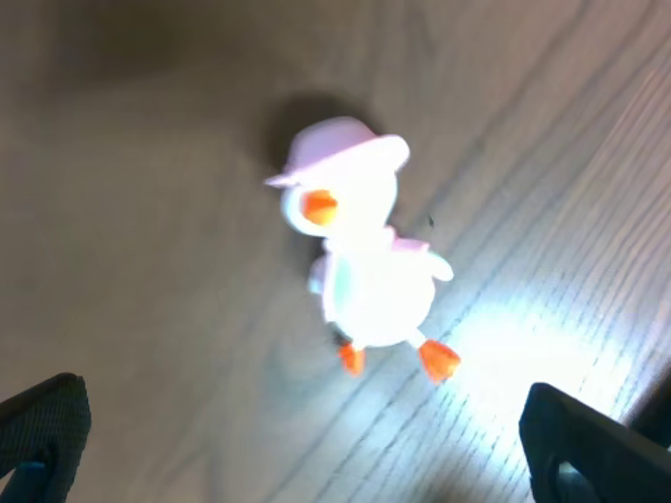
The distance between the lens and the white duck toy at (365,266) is 0.21m.
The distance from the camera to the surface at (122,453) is 0.27m.
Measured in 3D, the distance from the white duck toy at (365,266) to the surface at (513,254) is 0.09m.
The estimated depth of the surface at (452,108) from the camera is 0.23m.
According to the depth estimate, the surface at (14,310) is 0.25m from the camera.
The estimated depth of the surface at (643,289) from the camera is 0.26m.
